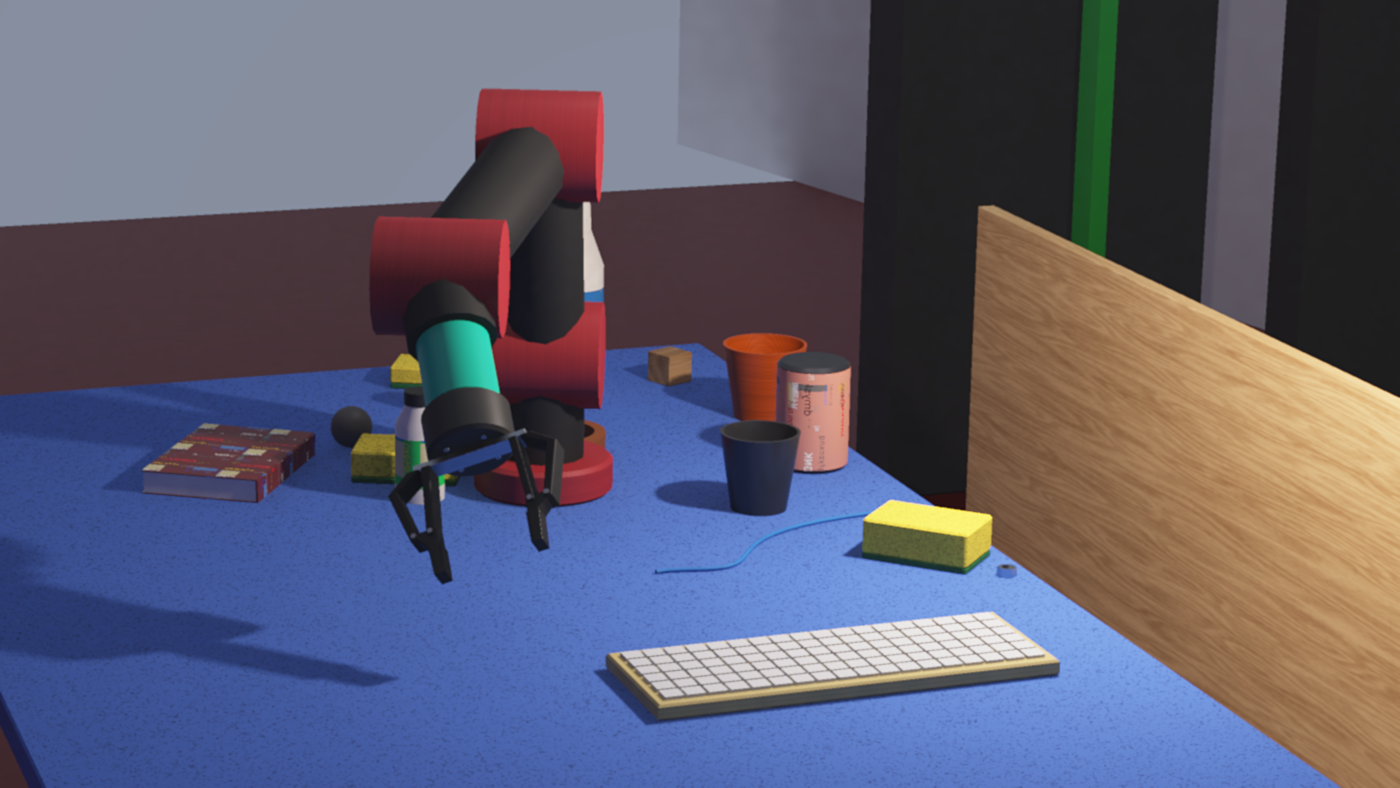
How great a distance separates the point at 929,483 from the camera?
5716mm

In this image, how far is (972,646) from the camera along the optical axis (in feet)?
9.212

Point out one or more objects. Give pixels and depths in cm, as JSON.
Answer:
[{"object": "sponge", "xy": [927, 537], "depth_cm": 304.8}]

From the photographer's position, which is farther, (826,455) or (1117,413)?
(1117,413)

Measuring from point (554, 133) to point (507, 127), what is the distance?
0.044 metres

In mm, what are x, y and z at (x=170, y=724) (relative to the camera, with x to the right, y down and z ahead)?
(-421, 263, 2642)

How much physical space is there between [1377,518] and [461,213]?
0.920 meters

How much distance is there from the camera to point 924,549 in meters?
3.052

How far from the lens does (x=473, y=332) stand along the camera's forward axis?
287.2cm

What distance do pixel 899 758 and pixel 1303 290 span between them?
2122 millimetres

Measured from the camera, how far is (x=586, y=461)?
3.247m

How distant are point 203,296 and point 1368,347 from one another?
3.095 meters

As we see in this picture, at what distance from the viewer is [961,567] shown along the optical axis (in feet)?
9.980

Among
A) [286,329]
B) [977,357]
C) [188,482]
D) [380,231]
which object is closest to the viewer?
[380,231]

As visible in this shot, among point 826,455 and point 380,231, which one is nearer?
point 380,231

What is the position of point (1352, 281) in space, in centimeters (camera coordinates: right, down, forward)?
(90.1, -15.5, 459.1)

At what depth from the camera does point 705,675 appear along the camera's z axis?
8.941 feet

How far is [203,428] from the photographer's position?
337.6 centimetres
